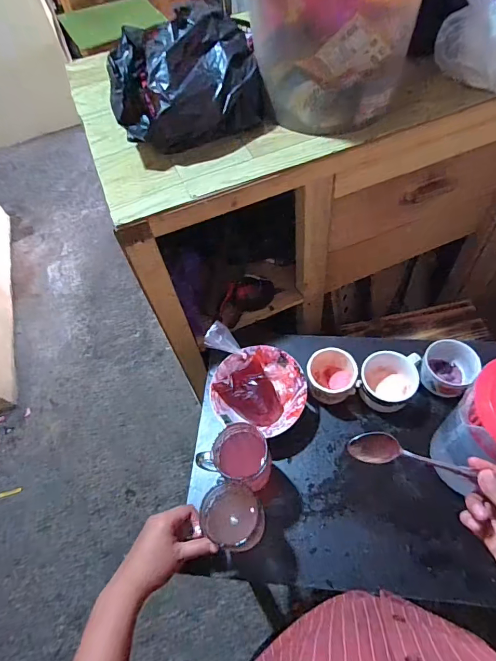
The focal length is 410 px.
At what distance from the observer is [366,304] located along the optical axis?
40.06 inches

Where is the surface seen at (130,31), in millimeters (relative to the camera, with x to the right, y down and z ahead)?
(-169, -429, 574)

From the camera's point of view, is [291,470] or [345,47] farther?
[291,470]

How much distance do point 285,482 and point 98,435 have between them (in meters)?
1.144

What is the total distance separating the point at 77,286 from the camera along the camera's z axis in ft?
6.441

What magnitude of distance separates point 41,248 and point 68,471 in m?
1.244

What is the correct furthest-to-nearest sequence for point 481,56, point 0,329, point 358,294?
point 0,329 > point 358,294 > point 481,56

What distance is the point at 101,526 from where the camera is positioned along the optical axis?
4.556ft

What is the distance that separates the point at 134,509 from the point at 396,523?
1.043 metres

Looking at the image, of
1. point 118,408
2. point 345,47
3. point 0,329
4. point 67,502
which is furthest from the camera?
point 0,329

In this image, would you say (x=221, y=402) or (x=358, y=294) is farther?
(x=358, y=294)

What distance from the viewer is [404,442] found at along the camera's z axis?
665 millimetres

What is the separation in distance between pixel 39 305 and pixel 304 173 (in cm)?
172.6

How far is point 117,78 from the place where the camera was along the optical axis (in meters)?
0.562

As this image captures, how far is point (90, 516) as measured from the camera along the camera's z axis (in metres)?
1.418

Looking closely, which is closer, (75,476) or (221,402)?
(221,402)

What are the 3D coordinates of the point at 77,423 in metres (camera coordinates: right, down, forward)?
(-0.664, 0.362, 1.600)

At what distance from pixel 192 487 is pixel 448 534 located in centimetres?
37.4

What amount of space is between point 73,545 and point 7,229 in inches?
64.97

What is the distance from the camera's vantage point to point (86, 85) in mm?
779

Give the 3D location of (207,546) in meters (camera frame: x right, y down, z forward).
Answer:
(-0.051, 0.270, 0.517)

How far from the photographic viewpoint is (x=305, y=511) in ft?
2.017

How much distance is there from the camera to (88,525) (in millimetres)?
1395
